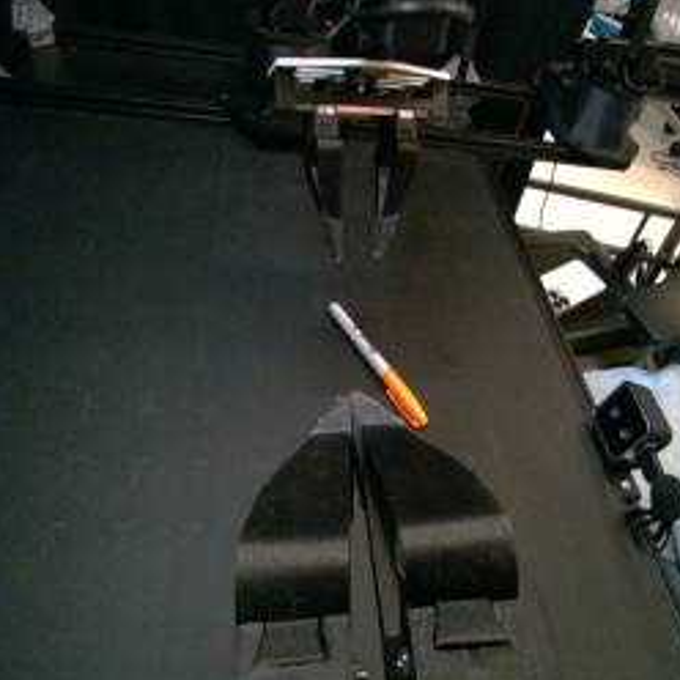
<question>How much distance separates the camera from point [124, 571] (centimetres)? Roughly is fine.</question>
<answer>31 centimetres</answer>
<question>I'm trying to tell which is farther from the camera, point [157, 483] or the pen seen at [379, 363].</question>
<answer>The pen seen at [379, 363]</answer>
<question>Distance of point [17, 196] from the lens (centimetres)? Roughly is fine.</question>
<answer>51 centimetres</answer>
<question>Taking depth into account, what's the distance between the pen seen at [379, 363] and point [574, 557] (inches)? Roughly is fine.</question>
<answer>8 inches</answer>
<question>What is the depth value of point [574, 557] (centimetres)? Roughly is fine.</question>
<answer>36 centimetres</answer>
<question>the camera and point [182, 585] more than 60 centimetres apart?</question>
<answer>Nope</answer>
